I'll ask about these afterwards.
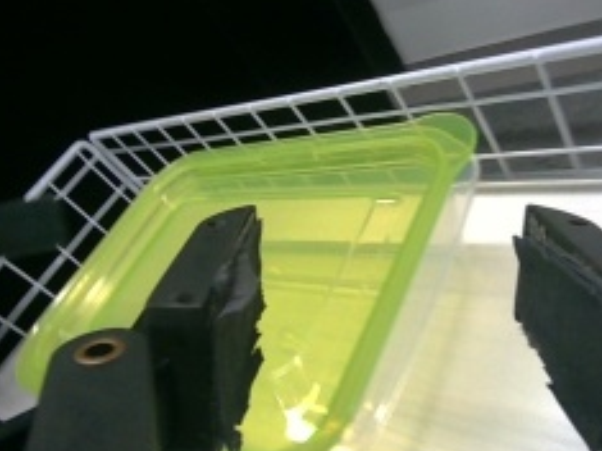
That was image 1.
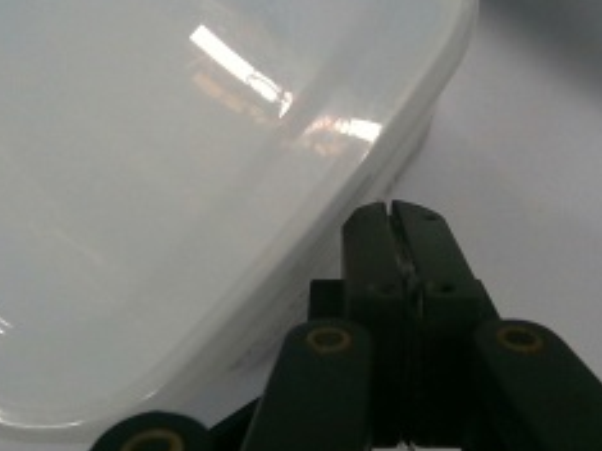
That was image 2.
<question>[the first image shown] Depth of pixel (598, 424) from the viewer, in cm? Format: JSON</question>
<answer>{"estimate_cm": 7.4}</answer>
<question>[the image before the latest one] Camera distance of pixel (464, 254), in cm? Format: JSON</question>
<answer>{"estimate_cm": 19.2}</answer>
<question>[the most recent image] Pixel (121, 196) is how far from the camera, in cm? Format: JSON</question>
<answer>{"estimate_cm": 15.3}</answer>
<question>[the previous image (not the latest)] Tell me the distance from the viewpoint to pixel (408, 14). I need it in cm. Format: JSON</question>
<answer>{"estimate_cm": 183.7}</answer>
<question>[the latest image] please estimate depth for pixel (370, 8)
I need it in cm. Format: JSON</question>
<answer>{"estimate_cm": 15.6}</answer>
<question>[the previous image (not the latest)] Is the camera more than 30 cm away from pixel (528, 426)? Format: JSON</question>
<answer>{"estimate": false}</answer>
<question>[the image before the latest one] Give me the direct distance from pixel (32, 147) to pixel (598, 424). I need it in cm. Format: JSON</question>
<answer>{"estimate_cm": 121.9}</answer>
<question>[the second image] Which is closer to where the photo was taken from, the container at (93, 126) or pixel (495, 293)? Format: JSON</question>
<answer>{"estimate": "pixel (495, 293)"}</answer>
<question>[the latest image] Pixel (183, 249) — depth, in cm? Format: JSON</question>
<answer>{"estimate_cm": 14.6}</answer>
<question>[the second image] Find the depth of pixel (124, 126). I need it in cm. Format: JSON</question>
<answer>{"estimate_cm": 16.2}</answer>
